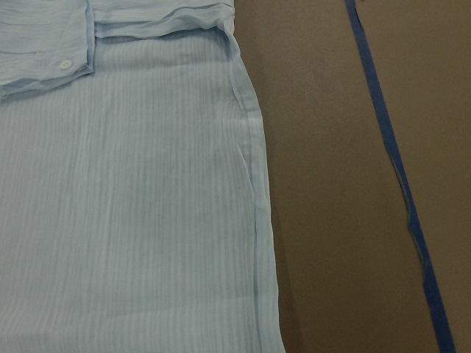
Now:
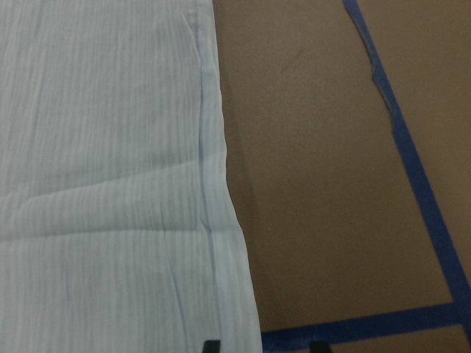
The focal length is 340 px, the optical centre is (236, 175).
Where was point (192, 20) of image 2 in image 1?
[246, 152]
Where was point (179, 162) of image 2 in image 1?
[237, 296]
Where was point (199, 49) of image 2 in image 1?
[252, 181]
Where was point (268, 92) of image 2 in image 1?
[314, 231]
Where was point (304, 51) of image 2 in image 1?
[347, 191]
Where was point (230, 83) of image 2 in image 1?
[280, 219]
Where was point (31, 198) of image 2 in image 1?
[109, 318]
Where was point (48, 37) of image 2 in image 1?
[114, 151]
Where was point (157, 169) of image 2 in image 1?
[218, 301]
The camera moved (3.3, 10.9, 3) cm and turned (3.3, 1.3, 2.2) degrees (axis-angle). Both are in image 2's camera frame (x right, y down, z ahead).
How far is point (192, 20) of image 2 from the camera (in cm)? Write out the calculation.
In image 1: (246, 152)
Lens distortion: small
Corrected for the turn = (246, 152) rotated by (-3.3, -1.3, -2.2) degrees = (238, 171)
Parallax in y = 171 − 20 = 151 px
Pixels from centre = 171 − 175 = -4 px
Depth = (focal length × move down − pixels from centre × move ahead) ÷ parallax = (340 × 10.9 − (-4) × 3) ÷ 151 = (3706 − (-12)) ÷ 151 = 3718 ÷ 151 = 24.6 cm
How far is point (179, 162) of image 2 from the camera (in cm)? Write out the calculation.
In image 1: (237, 296)
Lens distortion: small
Corrected for the turn = (237, 296) rotated by (-3.3, -1.3, -2.2) degrees = (234, 319)
Parallax in y = 319 − 162 = 157 px
Pixels from centre = 319 − 175 = 144 px
Depth = (focal length × move down − pixels from centre × move ahead) ÷ parallax = (340 × 10.9 − 144 × 3) ÷ 157 = (3706 − 432) ÷ 157 = 3274 ÷ 157 = 20.9 cm
